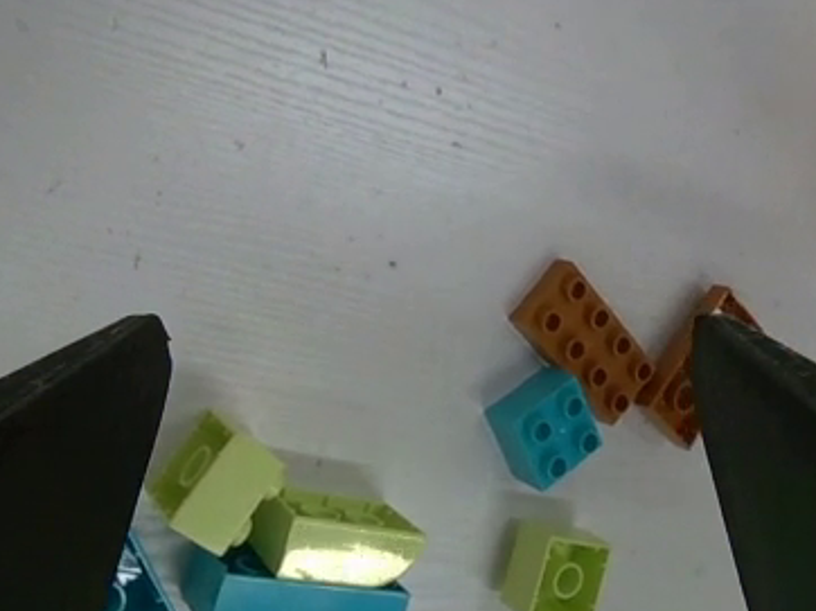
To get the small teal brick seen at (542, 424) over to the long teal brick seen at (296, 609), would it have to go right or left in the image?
left
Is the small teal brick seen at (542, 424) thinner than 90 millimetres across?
yes
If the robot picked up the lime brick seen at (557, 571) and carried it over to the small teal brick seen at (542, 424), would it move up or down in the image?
up
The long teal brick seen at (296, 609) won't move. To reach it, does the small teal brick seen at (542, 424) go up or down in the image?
down
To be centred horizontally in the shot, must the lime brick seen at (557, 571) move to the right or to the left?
left
